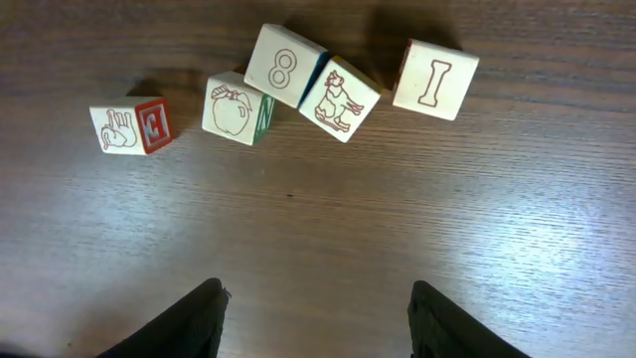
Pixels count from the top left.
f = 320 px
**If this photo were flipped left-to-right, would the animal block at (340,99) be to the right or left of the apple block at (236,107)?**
left

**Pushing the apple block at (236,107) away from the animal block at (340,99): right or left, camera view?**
left

